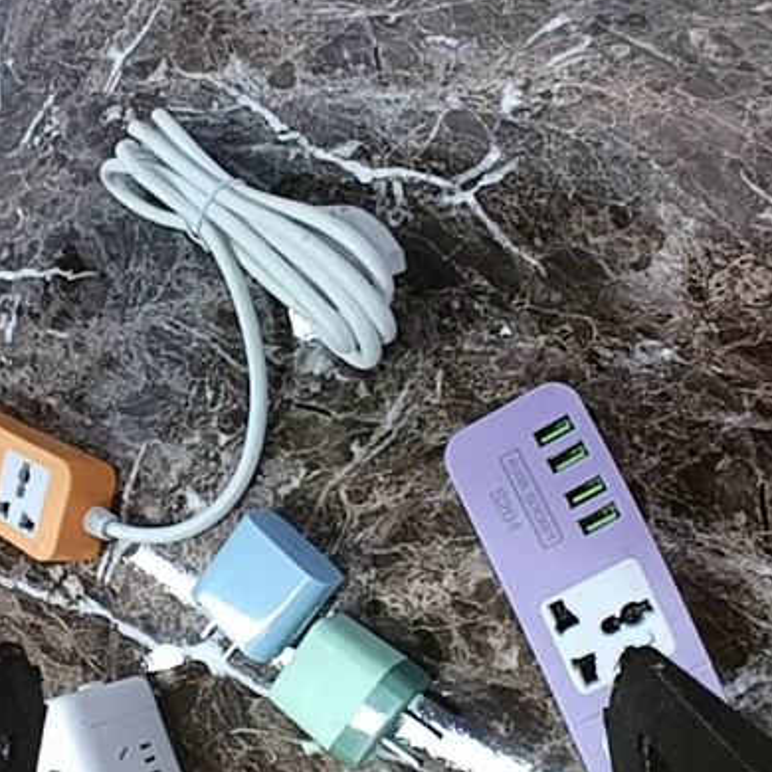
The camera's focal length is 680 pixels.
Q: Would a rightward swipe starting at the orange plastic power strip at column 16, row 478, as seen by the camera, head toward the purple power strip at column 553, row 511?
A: yes
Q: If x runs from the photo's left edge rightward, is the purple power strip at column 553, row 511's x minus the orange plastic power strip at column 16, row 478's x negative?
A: no
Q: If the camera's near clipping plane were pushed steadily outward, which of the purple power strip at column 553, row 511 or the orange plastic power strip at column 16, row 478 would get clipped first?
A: the purple power strip
